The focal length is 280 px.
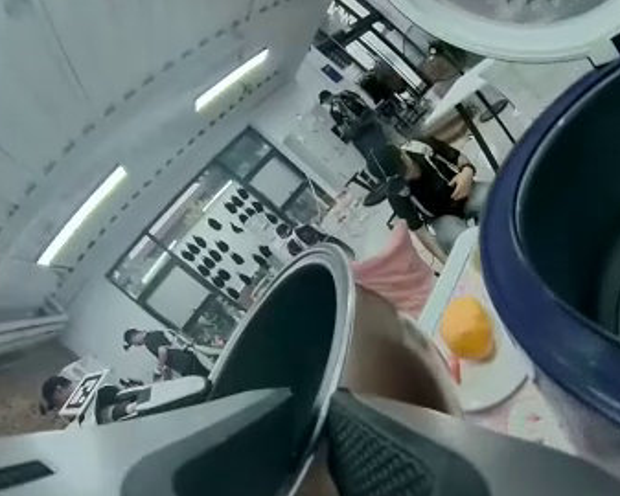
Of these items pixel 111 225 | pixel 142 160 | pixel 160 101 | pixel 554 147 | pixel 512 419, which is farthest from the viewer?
pixel 111 225

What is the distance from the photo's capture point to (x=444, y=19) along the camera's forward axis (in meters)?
0.187

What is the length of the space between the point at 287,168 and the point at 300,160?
0.832ft

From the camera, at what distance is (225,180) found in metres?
4.371

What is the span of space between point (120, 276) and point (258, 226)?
230.9cm

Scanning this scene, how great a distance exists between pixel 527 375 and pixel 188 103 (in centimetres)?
393.7

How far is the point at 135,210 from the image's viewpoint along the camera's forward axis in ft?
12.658

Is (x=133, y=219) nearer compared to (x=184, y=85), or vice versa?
(x=184, y=85)

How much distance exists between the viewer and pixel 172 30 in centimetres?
195.7

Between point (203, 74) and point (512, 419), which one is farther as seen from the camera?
point (203, 74)

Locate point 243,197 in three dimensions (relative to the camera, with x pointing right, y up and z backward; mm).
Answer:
(-1070, 820, -4411)

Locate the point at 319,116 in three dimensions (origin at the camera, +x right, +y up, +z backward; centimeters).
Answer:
(14.6, 220.8, -443.0)

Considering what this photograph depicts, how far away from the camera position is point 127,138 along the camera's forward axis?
2.640 metres

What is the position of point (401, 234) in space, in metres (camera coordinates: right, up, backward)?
(0.443, 0.068, -1.301)

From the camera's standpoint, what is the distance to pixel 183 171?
13.464ft

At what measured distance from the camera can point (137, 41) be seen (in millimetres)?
1741

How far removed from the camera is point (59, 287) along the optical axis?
3289 millimetres

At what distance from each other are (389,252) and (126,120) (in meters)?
2.833

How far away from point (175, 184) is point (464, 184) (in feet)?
13.240

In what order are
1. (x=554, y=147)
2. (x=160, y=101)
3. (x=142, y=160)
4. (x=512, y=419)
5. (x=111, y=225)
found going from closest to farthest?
(x=554, y=147)
(x=512, y=419)
(x=160, y=101)
(x=142, y=160)
(x=111, y=225)

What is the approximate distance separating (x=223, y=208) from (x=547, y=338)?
14.921 feet

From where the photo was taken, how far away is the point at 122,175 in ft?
7.885

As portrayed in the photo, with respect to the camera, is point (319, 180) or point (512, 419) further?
point (319, 180)
